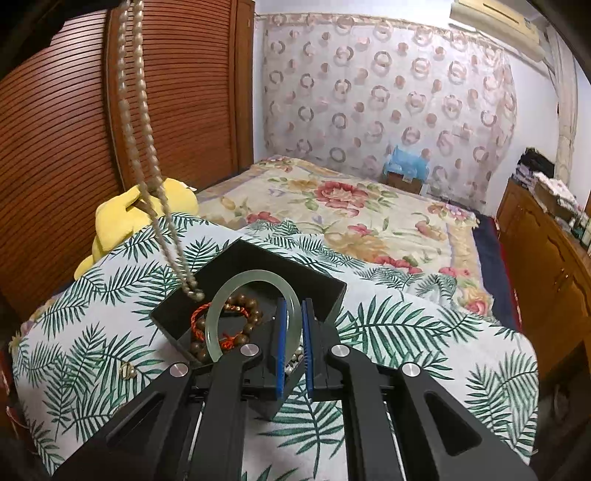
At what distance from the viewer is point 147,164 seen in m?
0.753

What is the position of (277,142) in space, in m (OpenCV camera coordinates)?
(-0.165, -1.068, 2.098)

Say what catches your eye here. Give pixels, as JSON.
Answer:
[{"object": "wooden bracelet", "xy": [236, 315]}, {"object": "bead necklace", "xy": [158, 181]}, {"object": "jade bangle", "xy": [222, 300]}]

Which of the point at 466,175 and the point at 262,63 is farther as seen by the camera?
the point at 262,63

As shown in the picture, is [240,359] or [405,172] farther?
[405,172]

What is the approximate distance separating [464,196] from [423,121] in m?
0.734

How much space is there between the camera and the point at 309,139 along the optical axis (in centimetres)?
195.3

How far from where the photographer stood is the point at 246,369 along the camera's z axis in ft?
0.238

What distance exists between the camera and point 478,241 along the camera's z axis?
0.841m

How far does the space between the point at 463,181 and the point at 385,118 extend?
0.856 m

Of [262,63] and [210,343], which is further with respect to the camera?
[262,63]

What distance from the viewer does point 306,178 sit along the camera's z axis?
4.053 ft

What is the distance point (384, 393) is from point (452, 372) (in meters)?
0.189

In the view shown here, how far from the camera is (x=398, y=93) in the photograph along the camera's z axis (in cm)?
138.1

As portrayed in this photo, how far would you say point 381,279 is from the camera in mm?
626

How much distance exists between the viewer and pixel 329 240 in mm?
791

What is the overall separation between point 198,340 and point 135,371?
8.5cm

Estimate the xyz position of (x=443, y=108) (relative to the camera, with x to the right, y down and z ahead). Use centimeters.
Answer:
(119.4, -113.5, 127.2)
